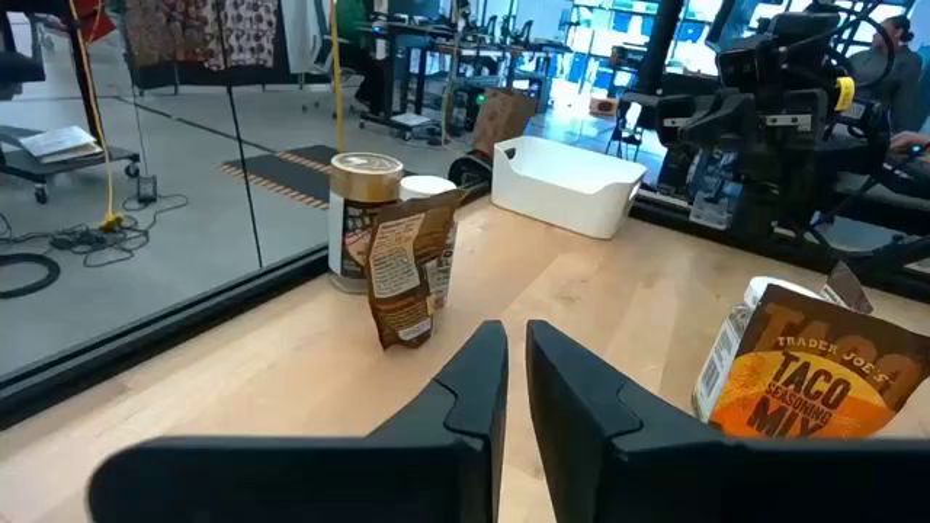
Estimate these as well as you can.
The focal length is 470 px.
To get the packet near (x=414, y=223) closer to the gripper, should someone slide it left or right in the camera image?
Right.
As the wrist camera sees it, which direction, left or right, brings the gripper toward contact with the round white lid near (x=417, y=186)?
Left.
